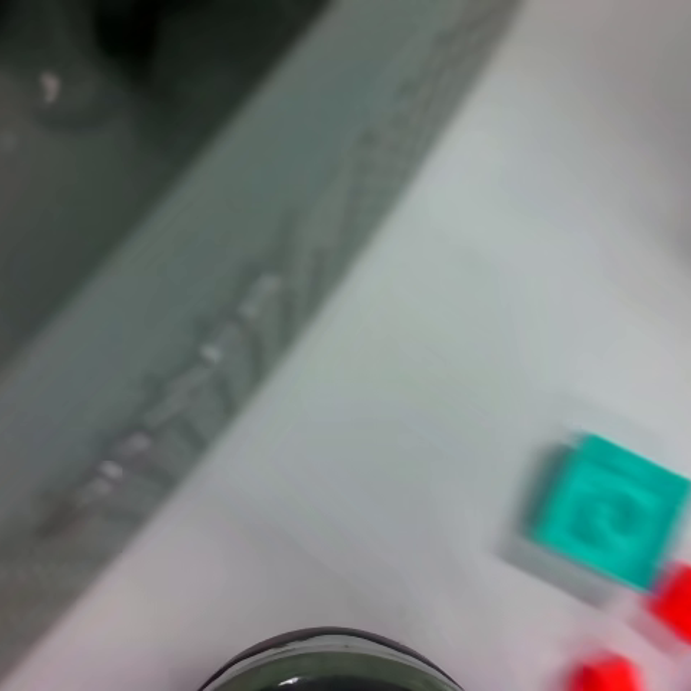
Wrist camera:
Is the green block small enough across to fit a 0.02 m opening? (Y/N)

N.

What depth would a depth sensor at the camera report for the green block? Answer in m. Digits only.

0.229

